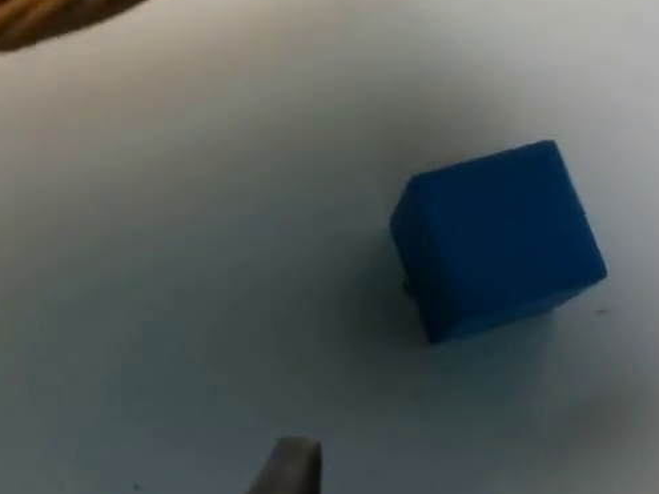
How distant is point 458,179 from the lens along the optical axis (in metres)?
0.26

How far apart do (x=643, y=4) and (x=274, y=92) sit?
159 millimetres

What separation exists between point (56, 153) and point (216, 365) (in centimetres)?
9.8

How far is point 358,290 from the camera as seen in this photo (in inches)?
11.56

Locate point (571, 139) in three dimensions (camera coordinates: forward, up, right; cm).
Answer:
(32.0, 4.2, 9.5)

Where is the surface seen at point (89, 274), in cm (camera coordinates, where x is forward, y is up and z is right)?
(28.8, -1.0, -8.4)

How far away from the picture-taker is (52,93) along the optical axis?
1.011 ft

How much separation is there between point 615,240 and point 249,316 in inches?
5.59

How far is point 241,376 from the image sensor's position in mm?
281

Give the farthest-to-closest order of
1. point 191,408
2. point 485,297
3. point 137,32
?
point 137,32 > point 191,408 > point 485,297

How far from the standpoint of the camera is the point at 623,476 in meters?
0.28

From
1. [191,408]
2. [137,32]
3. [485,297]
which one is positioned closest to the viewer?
[485,297]

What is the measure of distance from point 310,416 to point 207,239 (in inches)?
2.91

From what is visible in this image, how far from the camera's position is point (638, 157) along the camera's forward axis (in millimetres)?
320

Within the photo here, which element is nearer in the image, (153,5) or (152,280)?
(152,280)

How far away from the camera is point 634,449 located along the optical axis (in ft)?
0.93

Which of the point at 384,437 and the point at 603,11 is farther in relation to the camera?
the point at 603,11

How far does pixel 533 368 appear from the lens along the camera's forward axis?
0.952 feet

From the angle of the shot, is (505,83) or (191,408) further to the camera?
(505,83)

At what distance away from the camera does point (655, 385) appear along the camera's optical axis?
292 mm

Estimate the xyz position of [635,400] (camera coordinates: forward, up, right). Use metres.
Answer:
(0.290, -0.055, 0.111)

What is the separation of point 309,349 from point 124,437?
6.8 centimetres

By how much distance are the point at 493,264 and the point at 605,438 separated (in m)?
0.09
